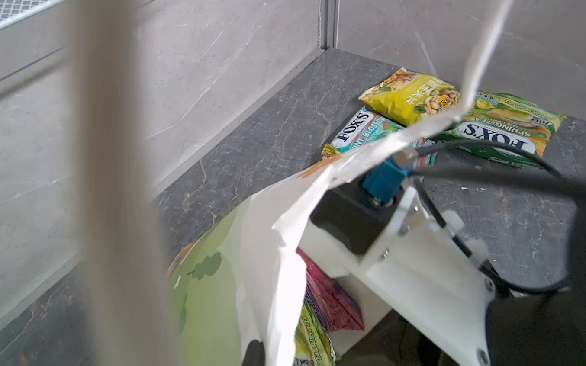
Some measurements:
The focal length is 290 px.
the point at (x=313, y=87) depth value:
62 cm.
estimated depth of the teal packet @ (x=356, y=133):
48 cm.
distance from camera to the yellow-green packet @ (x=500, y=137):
45 cm.
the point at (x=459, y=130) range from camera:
47 cm.
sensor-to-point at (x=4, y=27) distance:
20 cm.
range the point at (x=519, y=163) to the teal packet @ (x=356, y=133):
22 cm.
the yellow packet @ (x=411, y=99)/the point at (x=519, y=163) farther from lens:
The yellow packet @ (x=411, y=99).
